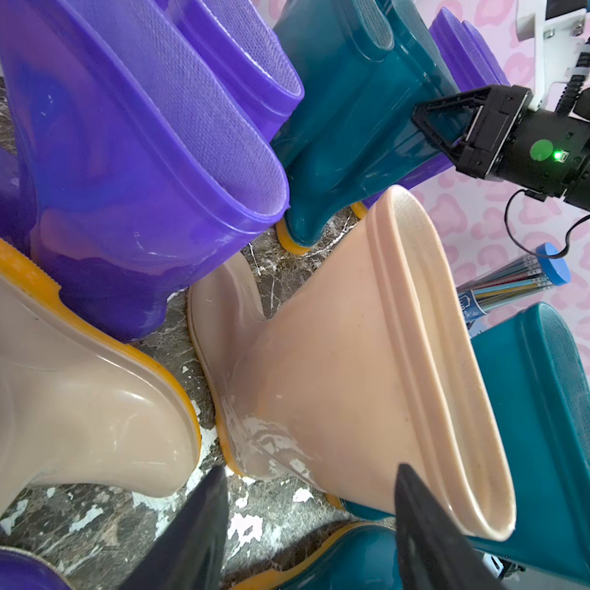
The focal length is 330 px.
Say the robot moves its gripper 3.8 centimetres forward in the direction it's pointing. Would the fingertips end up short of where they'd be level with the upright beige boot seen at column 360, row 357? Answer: Yes.
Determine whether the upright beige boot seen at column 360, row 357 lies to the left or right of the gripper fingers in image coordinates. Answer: right
